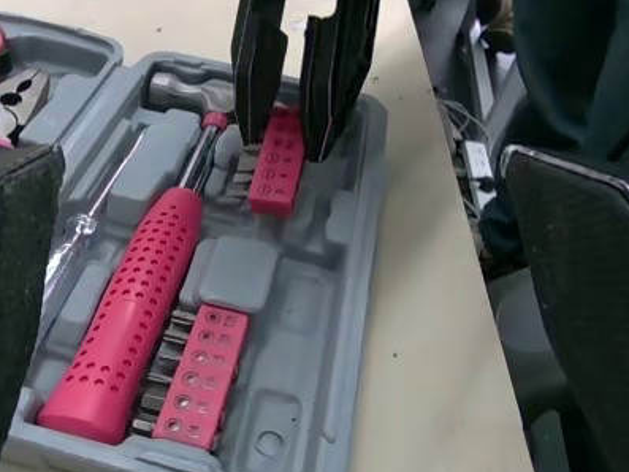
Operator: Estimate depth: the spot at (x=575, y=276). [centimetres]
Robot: About 8.2 centimetres.
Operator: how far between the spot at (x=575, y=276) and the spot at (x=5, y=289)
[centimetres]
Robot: ~7.2 centimetres
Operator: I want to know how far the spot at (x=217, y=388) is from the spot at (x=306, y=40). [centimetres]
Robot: I'd say 12.8 centimetres.
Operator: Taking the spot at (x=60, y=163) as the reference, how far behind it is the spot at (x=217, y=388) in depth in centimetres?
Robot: It's 7.3 centimetres farther away.
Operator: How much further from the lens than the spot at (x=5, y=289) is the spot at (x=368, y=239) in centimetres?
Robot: By about 15.7 centimetres.
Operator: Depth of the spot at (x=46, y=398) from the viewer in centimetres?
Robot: Roughly 16.7 centimetres.
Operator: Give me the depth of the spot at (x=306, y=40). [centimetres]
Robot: Somewhere near 22.4 centimetres.
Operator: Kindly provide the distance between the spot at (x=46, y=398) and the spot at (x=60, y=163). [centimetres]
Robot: Somewhere around 9.6 centimetres.
